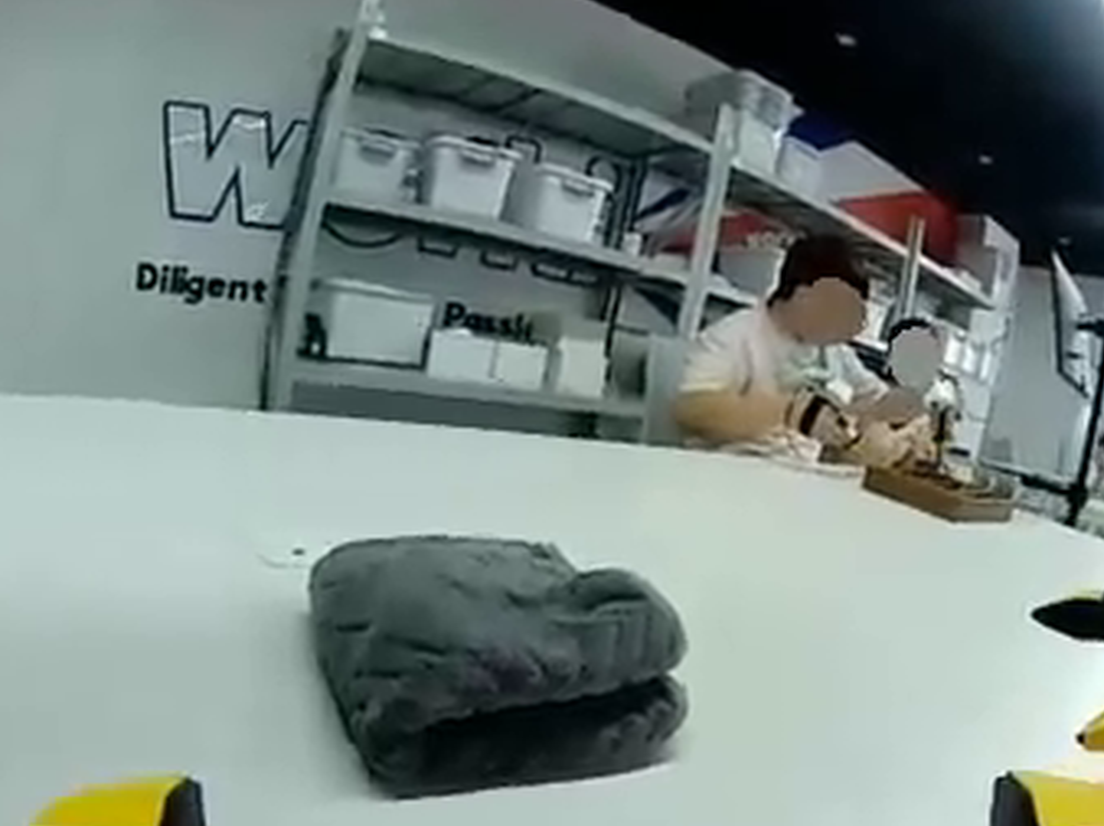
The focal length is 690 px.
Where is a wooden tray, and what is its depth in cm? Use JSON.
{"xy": [939, 497], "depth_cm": 128.9}
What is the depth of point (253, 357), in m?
2.449
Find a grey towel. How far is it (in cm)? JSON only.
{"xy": [488, 664], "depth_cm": 29.3}
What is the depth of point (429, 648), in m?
0.293
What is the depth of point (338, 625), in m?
0.333
